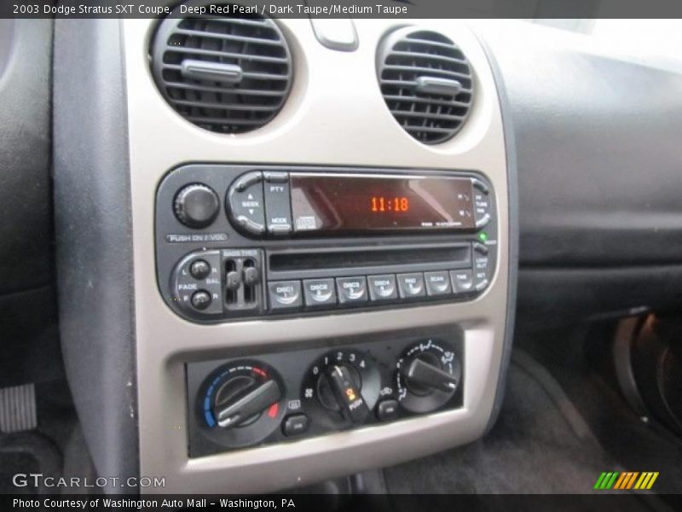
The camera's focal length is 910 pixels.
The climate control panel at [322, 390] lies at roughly 0.558 m from the camera.
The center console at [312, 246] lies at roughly 0.537 m from the camera.
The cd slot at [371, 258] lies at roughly 0.559 m from the camera.
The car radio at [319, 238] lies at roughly 0.538 m from the camera.
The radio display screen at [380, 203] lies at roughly 0.556 m from the camera.
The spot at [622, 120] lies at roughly 0.716 m from the camera.
